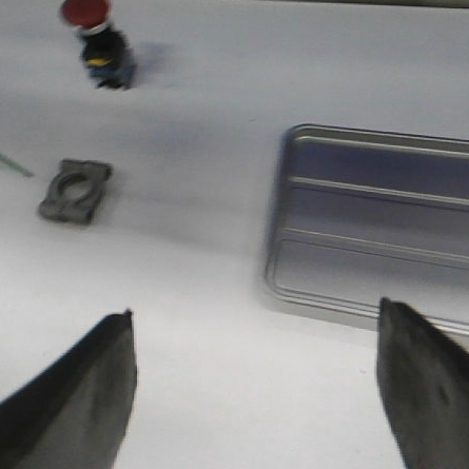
- Distance of the silver-grey tray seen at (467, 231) from the gripper fingertips (cm)?
- 28.0 cm.
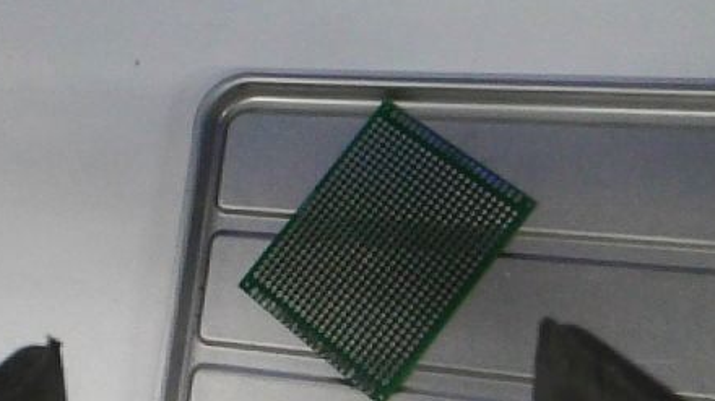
- Distance of the silver-grey tray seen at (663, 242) from the gripper fingertips (cm)?
- 16.6 cm.
